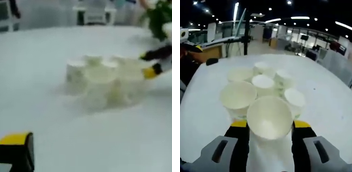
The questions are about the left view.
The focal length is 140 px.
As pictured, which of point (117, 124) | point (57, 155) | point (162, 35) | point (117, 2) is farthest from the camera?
point (117, 2)

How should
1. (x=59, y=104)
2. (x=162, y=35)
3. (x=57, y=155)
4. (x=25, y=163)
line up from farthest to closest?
(x=162, y=35)
(x=59, y=104)
(x=57, y=155)
(x=25, y=163)

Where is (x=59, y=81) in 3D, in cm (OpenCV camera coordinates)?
(-8.2, -1.2, 44.4)

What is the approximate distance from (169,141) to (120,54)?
19.51 inches

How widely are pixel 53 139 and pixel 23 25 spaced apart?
106.1cm

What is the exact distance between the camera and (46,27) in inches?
42.05

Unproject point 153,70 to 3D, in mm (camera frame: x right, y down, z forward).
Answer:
(177, -39, 349)

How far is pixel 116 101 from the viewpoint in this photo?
0.365m

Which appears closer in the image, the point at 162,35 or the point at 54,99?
the point at 54,99

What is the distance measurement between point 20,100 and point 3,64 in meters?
0.255

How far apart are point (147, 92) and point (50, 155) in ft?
1.065

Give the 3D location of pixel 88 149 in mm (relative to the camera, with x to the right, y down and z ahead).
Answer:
(1, 120, 259)

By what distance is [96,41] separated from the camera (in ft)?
2.646

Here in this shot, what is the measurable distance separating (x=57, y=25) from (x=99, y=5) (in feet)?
7.100

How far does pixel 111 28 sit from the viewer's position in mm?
1174

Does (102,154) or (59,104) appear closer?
(102,154)

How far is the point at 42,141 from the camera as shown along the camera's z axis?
0.267 meters

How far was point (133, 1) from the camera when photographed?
15.120 ft

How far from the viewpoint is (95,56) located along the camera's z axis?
41.5 centimetres

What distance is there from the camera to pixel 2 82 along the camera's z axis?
0.420 metres

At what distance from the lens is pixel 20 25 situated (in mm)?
1028

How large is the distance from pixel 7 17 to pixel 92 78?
6.022ft

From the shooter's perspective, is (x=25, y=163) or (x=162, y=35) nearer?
(x=25, y=163)
